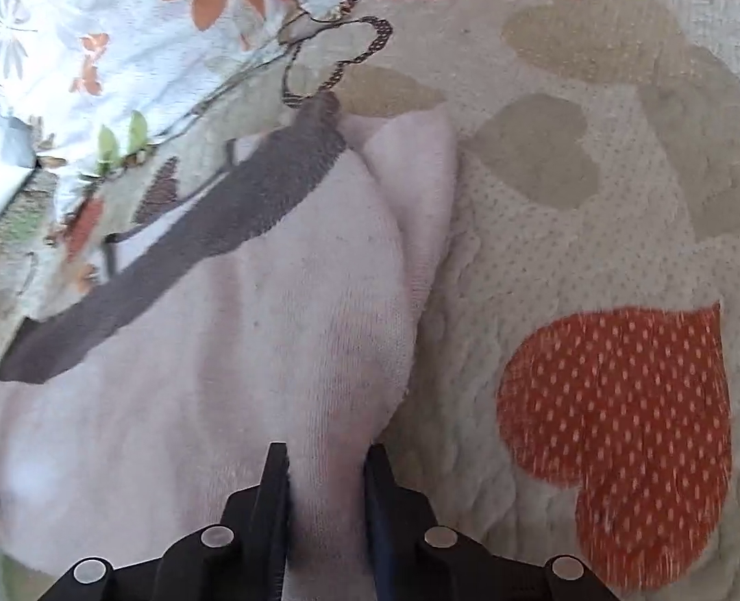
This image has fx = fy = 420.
1. Along the optical axis, what's the offset from pixel (410, 77) to pixel (181, 178)?
(A) 97 mm
(B) 45 mm
(C) 21 mm
(D) 210 mm
A
2. Tell me whether pixel (178, 122) is closer to the camera than pixel (107, 545).
(A) No
(B) Yes
A
3. How far is it from pixel (181, 178) over to pixel (232, 311)?
(A) 146 mm
(B) 209 mm
B
4. For my depth test, please say which of pixel (232, 311) and pixel (255, 227) is the farther object.
(A) pixel (232, 311)
(B) pixel (255, 227)
B
